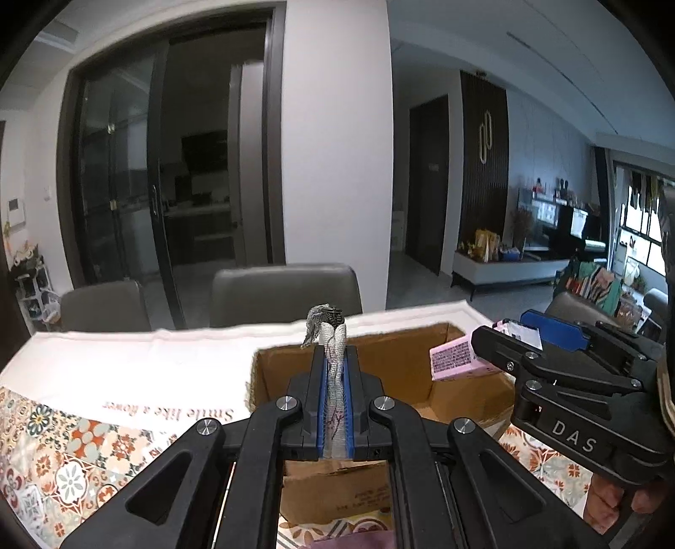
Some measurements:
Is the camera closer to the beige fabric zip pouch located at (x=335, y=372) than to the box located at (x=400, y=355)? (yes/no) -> yes
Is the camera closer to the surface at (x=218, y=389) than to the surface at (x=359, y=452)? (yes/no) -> no
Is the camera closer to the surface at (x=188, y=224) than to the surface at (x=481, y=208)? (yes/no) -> no
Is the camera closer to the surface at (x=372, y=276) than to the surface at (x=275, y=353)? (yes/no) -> no
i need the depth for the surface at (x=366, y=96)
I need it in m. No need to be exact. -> 1.07
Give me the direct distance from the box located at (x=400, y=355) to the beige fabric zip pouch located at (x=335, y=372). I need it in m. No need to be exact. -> 0.20
